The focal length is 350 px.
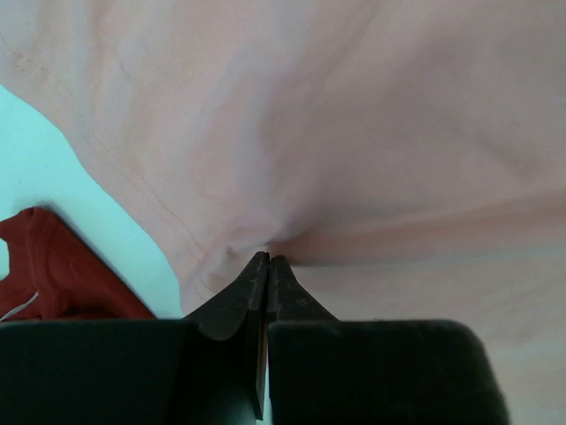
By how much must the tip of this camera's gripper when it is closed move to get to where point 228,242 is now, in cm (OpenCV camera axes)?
(-2.0, -0.5, 1.1)

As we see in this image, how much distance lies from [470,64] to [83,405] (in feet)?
0.364

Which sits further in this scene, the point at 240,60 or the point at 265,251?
the point at 265,251

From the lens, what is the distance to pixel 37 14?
14.9cm

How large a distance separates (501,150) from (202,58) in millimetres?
105

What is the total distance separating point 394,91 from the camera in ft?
0.346

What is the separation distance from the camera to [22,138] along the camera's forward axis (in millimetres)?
192

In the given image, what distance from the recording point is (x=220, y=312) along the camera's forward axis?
0.082 meters

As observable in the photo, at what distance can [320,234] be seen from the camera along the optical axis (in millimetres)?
139

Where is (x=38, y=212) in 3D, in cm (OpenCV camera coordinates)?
(-14.6, -0.3, 20.3)

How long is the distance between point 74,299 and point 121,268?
0.119 ft

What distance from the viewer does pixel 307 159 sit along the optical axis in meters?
0.127

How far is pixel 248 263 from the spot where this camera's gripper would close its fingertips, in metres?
0.027

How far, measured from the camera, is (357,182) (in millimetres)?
123

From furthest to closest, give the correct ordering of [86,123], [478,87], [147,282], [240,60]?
[147,282]
[86,123]
[240,60]
[478,87]

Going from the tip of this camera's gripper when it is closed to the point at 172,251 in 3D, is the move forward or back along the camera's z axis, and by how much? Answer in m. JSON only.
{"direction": "forward", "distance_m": 0.034}

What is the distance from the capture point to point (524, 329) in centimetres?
12.3

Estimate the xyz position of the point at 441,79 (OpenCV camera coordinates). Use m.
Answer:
(0.045, -0.040, 0.099)

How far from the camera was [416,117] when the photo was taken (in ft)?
0.348

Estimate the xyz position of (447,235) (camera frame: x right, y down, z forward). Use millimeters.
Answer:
(56, 6, 118)

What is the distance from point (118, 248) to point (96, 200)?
0.101 feet

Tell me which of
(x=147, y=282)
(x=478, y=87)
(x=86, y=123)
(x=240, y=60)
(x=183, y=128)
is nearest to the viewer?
(x=478, y=87)

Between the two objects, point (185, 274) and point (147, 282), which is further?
point (147, 282)

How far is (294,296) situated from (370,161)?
5.4cm

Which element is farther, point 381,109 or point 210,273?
point 210,273

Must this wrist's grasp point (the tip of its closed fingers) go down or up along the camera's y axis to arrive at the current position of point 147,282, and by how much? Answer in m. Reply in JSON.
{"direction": "down", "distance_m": 0.023}

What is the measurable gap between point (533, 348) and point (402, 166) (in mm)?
83
